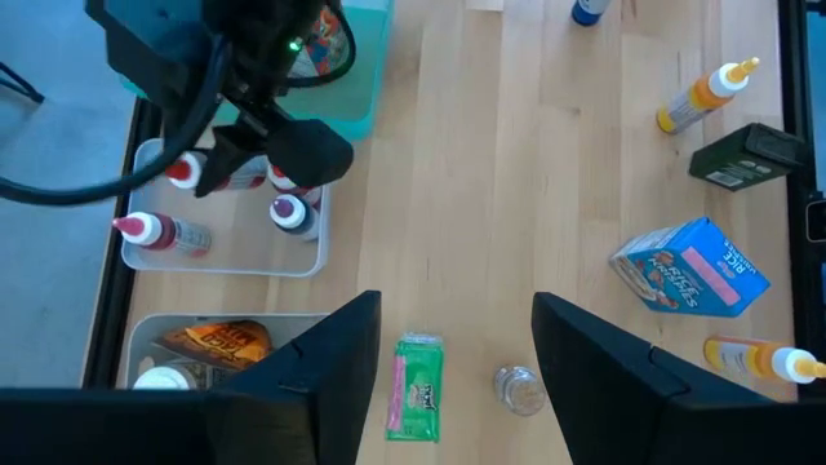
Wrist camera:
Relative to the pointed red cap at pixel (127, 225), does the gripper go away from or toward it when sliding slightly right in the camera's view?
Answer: away from
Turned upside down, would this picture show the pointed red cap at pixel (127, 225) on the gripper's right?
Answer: yes
